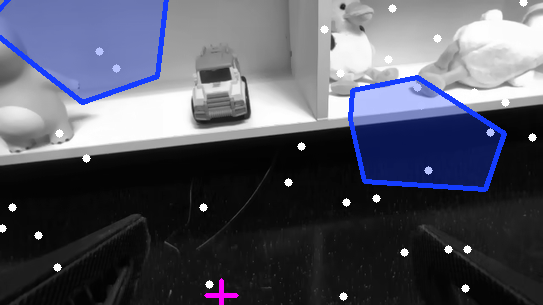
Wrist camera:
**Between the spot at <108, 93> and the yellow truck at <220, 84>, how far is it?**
That's roughly 24.8 centimetres.

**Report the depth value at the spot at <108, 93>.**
Roughly 43.1 centimetres.

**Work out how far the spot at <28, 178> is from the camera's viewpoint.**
42.3 centimetres or so.

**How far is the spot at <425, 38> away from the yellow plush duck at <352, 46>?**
I get 15.2 centimetres.

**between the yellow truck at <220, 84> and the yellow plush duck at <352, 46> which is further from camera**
The farther one is the yellow plush duck.

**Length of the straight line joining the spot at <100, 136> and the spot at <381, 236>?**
I get 32.0 centimetres.

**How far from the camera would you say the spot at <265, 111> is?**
32.5 centimetres.

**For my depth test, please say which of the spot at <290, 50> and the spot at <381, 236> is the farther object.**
The spot at <290, 50>, it's more distant.

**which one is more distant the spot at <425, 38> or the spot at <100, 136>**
The spot at <425, 38>, I'd say.

